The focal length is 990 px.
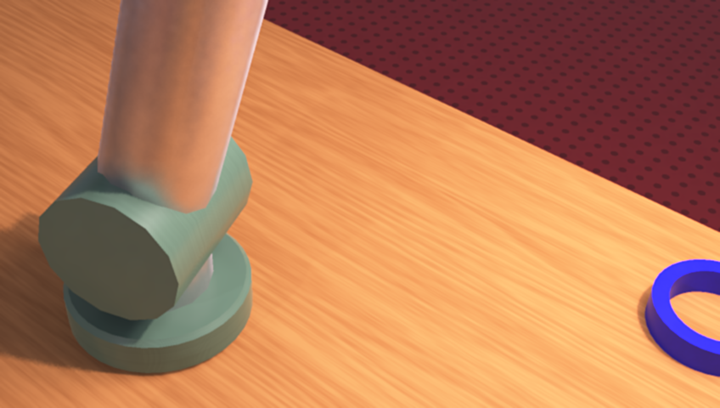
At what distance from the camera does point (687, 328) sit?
28.99 inches

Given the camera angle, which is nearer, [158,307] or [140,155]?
[140,155]

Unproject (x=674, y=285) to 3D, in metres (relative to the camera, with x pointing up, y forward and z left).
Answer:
(-0.064, 0.779, -0.249)

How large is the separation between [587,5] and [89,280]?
1.990 meters

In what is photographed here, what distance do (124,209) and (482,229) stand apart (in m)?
0.339

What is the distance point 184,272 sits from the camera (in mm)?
652

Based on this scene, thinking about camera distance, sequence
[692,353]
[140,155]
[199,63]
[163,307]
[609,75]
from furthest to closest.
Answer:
1. [609,75]
2. [692,353]
3. [163,307]
4. [140,155]
5. [199,63]

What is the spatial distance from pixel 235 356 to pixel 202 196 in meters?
0.139

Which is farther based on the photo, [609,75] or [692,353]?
[609,75]

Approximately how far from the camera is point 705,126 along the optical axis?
6.778 feet

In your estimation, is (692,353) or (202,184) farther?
(692,353)

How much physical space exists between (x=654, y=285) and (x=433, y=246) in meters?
0.180

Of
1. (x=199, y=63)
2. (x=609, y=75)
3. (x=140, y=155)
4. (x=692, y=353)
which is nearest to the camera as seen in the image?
(x=199, y=63)

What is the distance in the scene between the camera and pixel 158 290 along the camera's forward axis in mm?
658

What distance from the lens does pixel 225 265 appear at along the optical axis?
75.2cm

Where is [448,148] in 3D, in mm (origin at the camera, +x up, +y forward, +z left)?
(53, 934, -84)

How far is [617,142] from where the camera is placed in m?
2.010

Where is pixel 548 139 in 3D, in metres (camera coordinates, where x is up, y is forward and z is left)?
(0.130, 2.007, -0.384)

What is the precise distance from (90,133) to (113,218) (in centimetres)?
32.5

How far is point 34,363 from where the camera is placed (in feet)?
2.351

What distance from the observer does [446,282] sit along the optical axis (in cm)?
79.7

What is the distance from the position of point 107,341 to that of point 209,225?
11.2 cm

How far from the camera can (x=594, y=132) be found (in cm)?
203.4
